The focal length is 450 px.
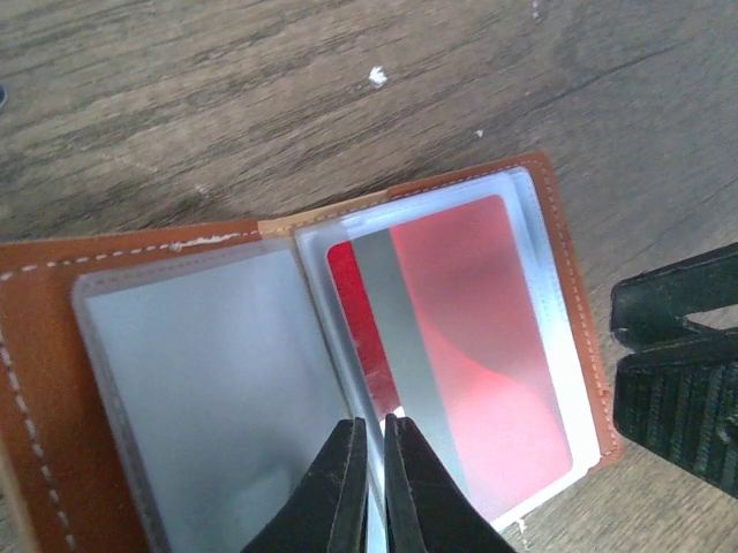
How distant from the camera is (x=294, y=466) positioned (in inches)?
4.09

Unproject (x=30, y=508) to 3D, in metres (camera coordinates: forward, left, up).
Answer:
(0.085, 0.065, -0.043)

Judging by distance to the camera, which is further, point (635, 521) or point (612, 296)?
point (635, 521)

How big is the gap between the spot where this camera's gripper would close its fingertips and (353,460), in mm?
24

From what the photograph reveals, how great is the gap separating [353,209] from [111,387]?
70mm

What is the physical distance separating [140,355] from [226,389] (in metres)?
0.019

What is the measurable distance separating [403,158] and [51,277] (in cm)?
8.9

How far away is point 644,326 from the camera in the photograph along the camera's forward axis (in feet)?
0.335

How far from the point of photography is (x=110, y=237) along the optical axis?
0.320 feet

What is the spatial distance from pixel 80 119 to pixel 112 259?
34 millimetres

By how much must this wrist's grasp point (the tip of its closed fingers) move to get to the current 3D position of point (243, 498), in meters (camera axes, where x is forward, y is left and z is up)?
(0.004, 0.029, -0.013)

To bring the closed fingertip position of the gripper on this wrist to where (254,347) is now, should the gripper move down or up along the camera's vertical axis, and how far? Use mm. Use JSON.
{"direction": "up", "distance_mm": 19}

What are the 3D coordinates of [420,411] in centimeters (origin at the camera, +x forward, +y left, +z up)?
(11.6, -1.2, -3.4)

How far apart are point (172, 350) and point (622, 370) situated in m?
0.087

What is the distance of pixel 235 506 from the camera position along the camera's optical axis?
0.322 ft

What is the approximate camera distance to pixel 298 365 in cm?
10.7

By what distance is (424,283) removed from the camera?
116 mm

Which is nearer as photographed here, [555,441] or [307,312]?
[307,312]

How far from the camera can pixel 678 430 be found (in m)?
0.071

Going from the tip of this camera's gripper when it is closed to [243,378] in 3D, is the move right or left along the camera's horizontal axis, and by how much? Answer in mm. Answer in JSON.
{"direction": "left", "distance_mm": 30}

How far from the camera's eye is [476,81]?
0.136 meters

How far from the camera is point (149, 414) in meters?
0.093

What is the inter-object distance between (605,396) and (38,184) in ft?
0.551

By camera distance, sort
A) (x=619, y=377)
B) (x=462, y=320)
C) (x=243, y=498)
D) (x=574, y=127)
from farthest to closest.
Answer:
1. (x=574, y=127)
2. (x=462, y=320)
3. (x=243, y=498)
4. (x=619, y=377)

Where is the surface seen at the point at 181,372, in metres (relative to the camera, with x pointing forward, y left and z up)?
(0.096, 0.041, -0.020)

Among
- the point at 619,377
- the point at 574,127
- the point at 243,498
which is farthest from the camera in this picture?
the point at 574,127
